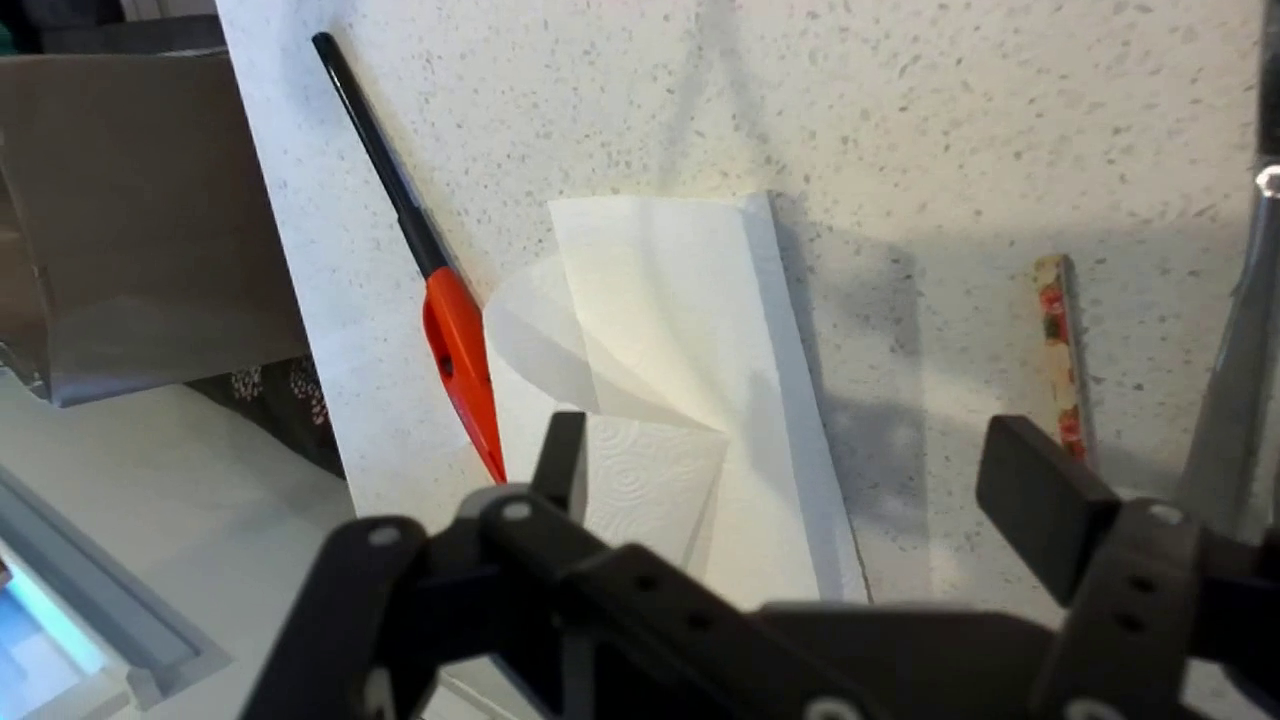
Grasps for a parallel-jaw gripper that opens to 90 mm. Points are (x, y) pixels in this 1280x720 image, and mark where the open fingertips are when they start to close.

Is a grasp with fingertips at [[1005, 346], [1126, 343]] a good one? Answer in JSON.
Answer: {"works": true}

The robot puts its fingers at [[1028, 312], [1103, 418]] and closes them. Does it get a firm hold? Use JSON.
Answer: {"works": false, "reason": "slips"}

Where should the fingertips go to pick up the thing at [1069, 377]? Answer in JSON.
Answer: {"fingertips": [[1013, 350], [1117, 343]]}

